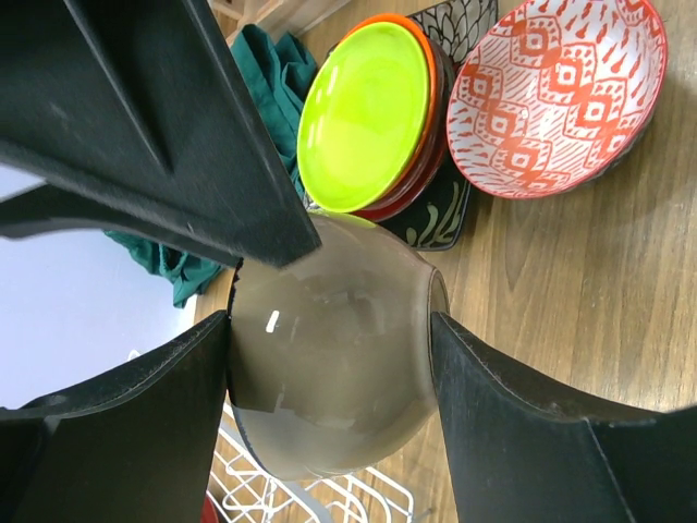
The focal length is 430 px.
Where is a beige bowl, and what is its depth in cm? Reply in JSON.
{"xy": [332, 386], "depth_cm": 12.9}
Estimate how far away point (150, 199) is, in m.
0.09
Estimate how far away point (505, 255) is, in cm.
29.6
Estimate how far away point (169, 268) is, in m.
0.56
